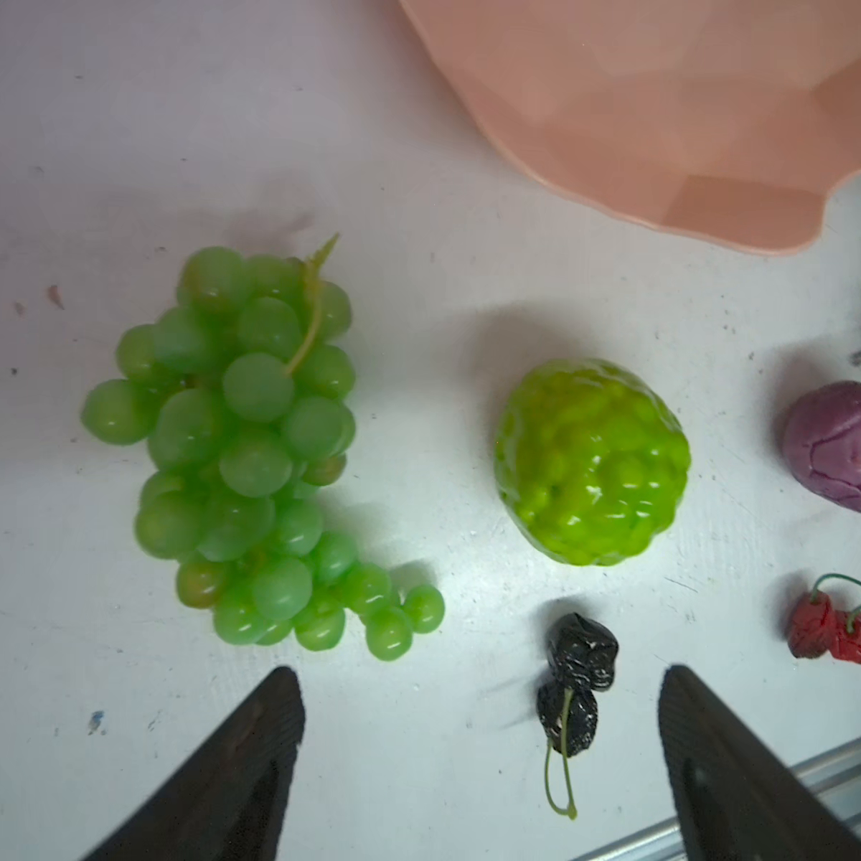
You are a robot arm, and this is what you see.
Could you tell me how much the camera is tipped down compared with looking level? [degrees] 80 deg.
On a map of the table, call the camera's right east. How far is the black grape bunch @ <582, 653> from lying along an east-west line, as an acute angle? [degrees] 74 deg.
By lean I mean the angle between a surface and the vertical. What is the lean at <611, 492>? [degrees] 77 deg.
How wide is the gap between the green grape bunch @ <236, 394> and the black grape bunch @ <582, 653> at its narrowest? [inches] 2.0 inches.
